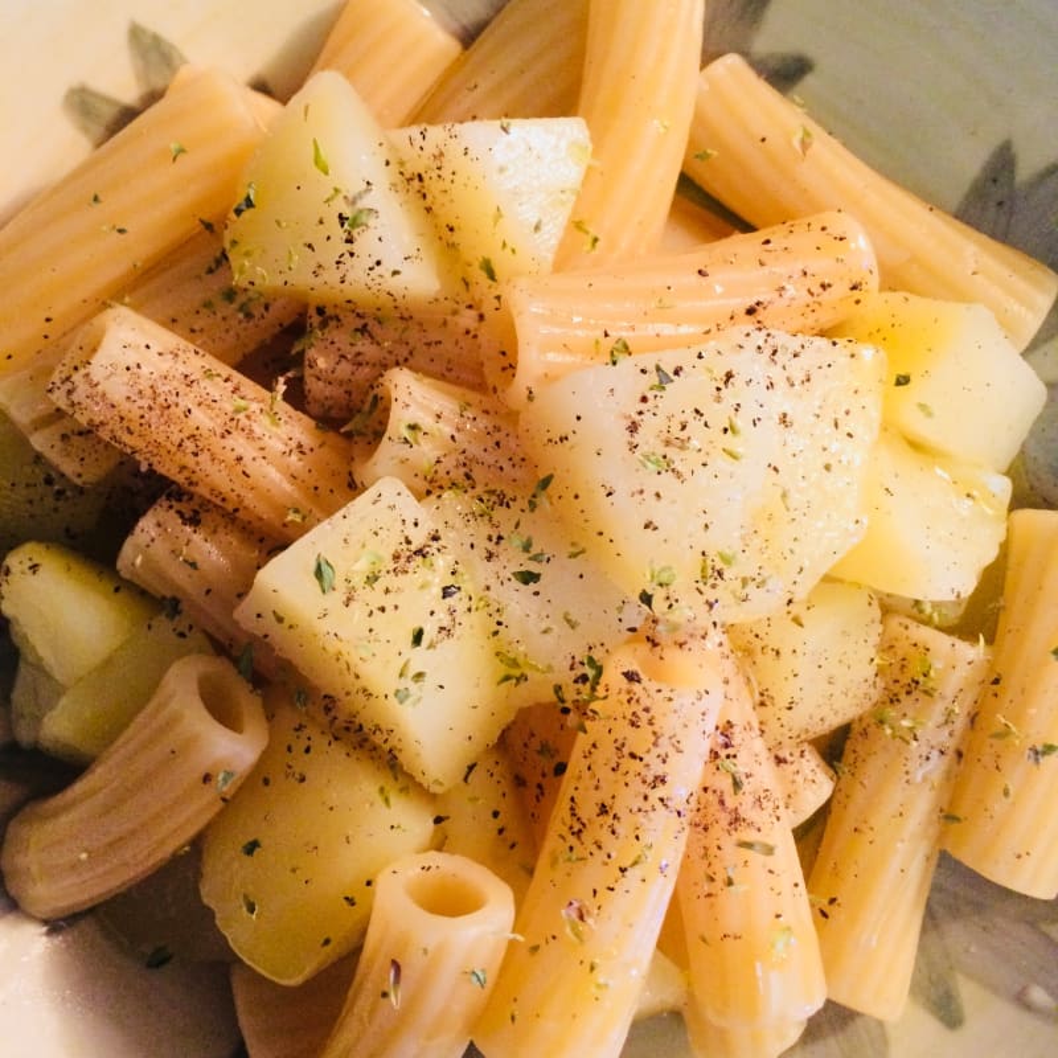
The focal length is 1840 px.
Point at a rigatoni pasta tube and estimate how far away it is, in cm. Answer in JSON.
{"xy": [892, 816], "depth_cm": 21.4}
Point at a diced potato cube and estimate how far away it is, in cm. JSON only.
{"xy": [714, 467], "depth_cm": 18.7}
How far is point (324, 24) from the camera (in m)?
0.21
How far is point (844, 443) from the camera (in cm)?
19.2
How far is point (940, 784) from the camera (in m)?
0.21
